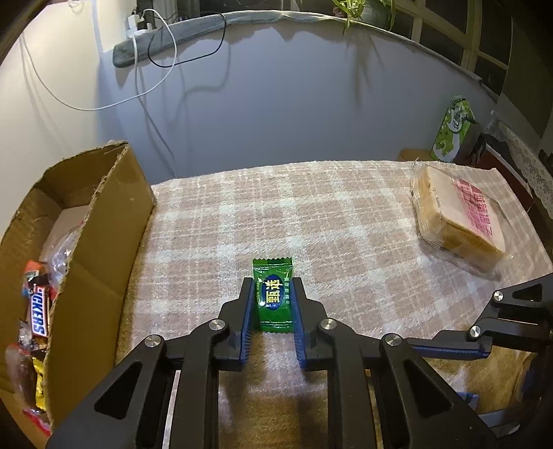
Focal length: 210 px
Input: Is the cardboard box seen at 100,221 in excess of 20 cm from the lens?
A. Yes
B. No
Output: B
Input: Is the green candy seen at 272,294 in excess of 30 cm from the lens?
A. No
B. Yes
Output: A
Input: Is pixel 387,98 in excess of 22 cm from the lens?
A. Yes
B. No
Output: A
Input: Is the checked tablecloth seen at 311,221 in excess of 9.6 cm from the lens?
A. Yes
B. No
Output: A
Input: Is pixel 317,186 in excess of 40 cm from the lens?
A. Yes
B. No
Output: B
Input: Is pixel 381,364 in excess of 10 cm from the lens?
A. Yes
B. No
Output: B
